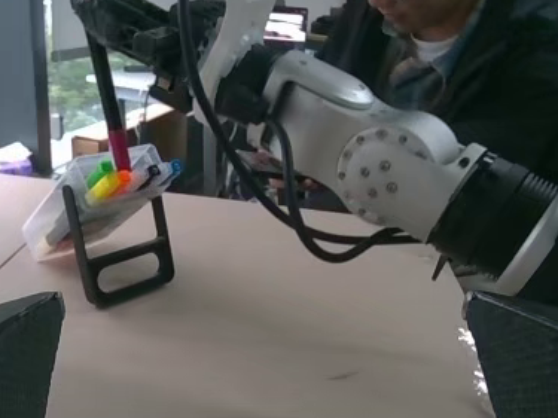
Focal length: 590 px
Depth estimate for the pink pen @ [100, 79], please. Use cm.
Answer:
37.8cm.
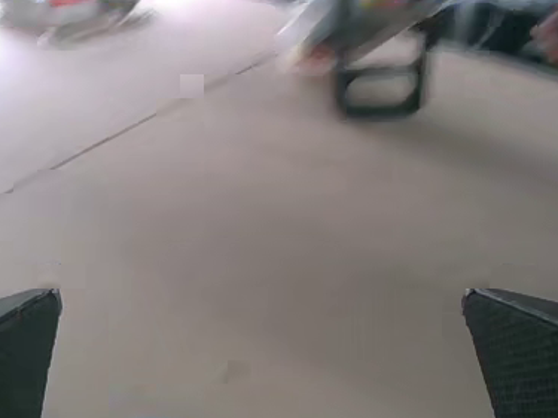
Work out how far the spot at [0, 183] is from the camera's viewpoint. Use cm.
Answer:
31.5cm.
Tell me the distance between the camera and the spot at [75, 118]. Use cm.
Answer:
39.7cm.
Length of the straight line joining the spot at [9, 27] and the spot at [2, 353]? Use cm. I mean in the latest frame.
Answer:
54.8cm.
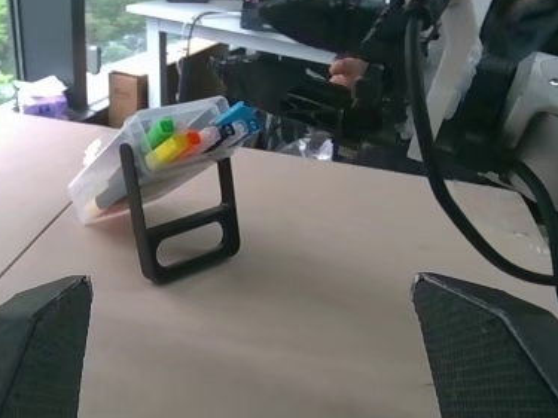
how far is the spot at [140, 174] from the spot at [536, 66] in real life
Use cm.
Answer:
22.7cm.
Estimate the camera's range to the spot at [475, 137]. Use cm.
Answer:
27.3cm.
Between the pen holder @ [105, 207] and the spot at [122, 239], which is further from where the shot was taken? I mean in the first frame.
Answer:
The spot at [122, 239].
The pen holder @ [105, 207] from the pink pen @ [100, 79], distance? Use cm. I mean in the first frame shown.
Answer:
10.0cm.
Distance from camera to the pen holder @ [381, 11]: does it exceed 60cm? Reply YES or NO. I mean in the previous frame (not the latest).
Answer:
NO.
